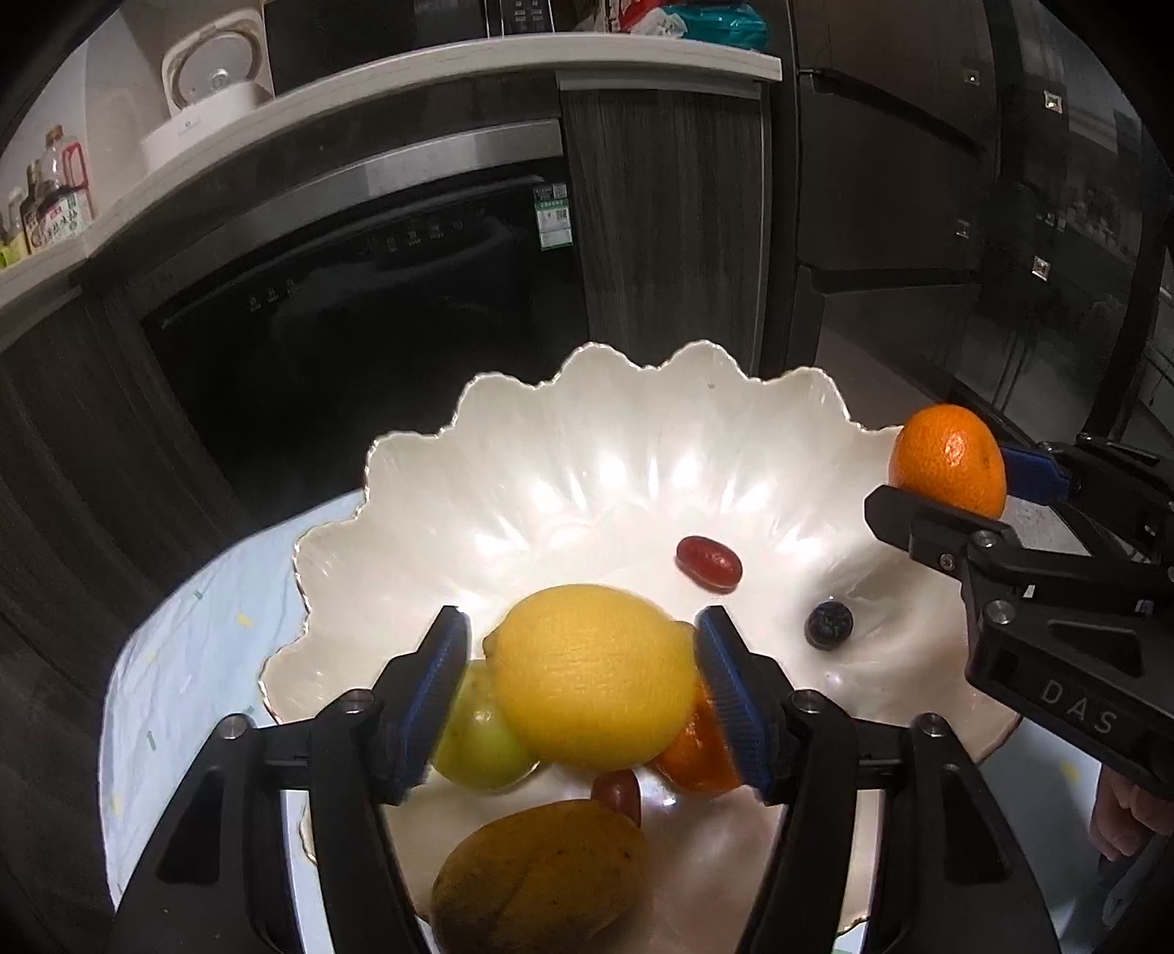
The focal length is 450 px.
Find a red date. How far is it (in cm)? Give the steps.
Location: (709, 562)
Opposite edges: (698, 585), (719, 542)
Apparent size = sqrt((719 - 698)**2 + (585 - 542)**2) = 48 px
Physical size ~ 2.2 cm
Depth = focal length * physical size / apparent size = 450 * 2.2 / 48 = 20.6 cm
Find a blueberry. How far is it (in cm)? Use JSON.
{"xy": [830, 626], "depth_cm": 16.5}
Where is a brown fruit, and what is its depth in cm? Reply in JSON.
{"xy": [540, 878], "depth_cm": 7.9}
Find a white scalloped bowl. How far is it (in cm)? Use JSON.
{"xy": [624, 441], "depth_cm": 24.5}
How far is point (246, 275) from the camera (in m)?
0.38
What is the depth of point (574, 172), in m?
0.46
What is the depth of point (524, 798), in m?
0.14
